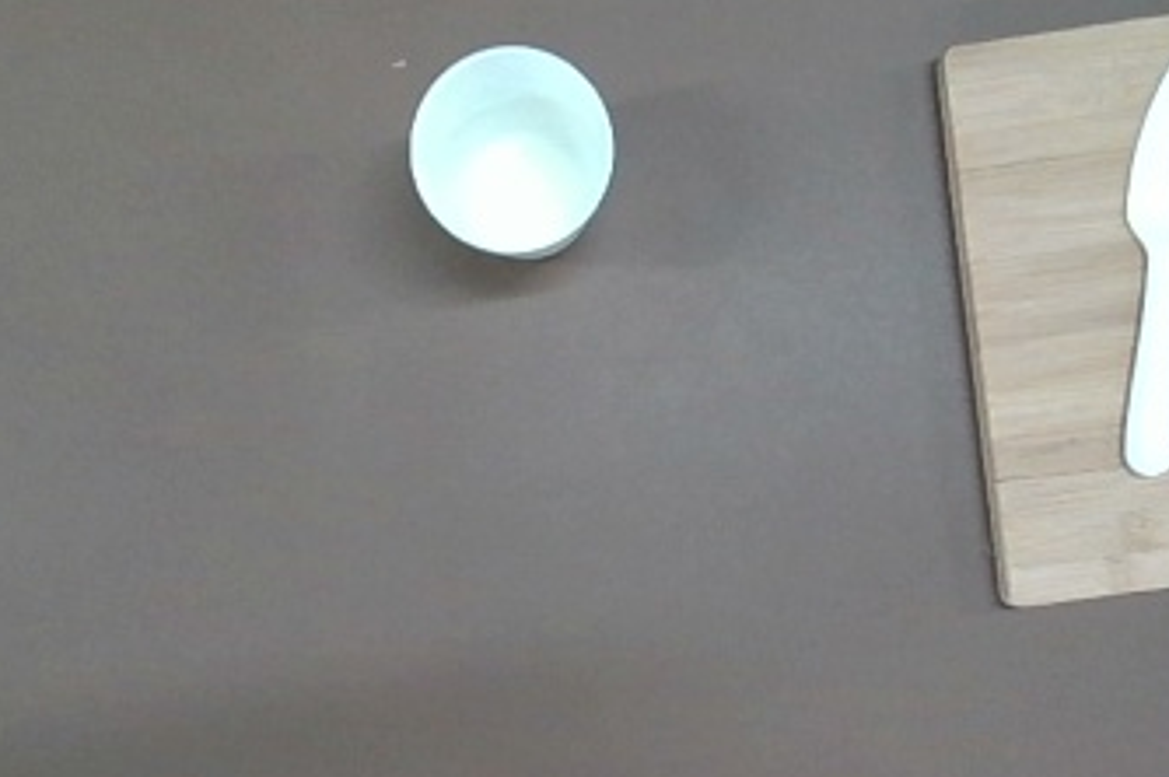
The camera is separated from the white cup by 0.567 m.
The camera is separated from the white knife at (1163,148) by 0.561 m.
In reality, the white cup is 0.082 m wide.
